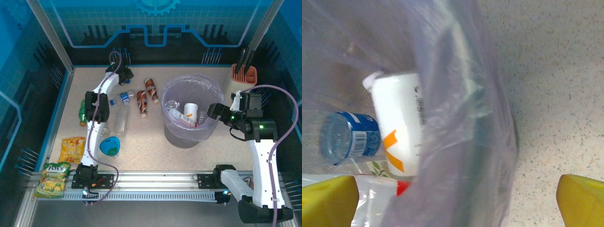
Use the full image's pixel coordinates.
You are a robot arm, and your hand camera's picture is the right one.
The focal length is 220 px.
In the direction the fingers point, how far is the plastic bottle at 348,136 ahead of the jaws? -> 5.6 in
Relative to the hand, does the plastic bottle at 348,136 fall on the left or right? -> left
